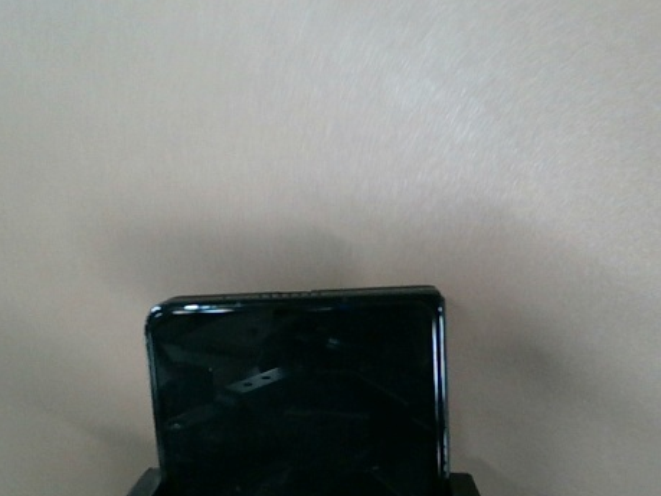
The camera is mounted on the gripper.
The small squarish black folded phone located at (297,449) sits 12.9 centimetres from the camera.
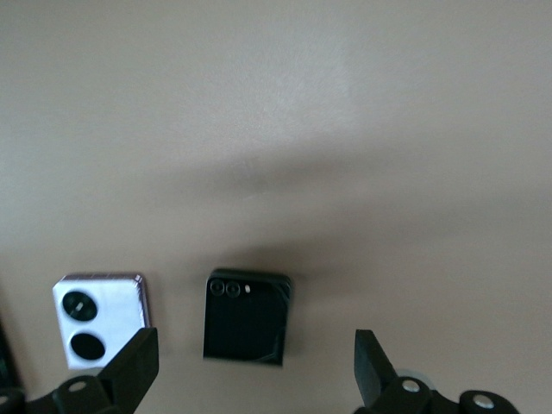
The black folded phone located at (246,317) sits 28.4 centimetres from the camera.
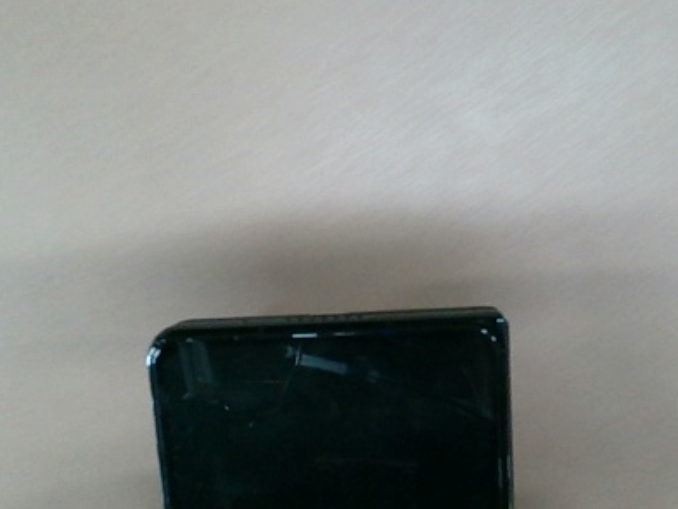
The black folded phone located at (331,502) sits 13.0 centimetres from the camera.
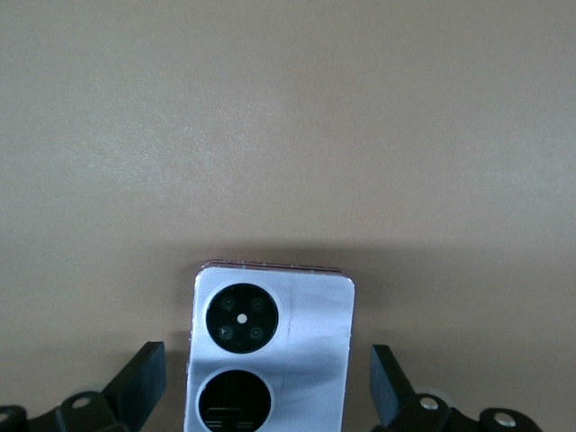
The lilac-white phone located at (270,351) sits 14.7 centimetres from the camera.
